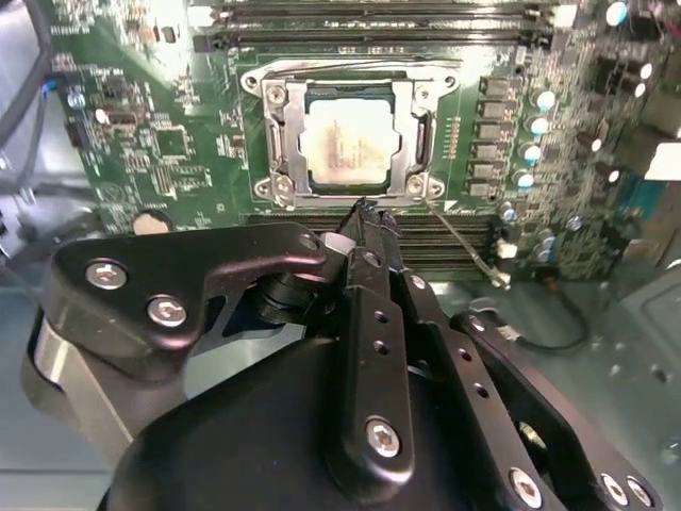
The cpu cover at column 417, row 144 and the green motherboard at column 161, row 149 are 5.2 in apart.
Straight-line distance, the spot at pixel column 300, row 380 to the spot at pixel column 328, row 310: 1.5 in.
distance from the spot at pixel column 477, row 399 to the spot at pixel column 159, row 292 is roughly 2.4 in
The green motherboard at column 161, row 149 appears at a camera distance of 8.6 in.
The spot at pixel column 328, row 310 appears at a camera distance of 4.3 in.
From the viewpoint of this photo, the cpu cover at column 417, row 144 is 8.3 in away.
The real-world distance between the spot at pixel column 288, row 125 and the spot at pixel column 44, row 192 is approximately 6.3 in.
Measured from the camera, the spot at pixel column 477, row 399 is 3.1 in away.
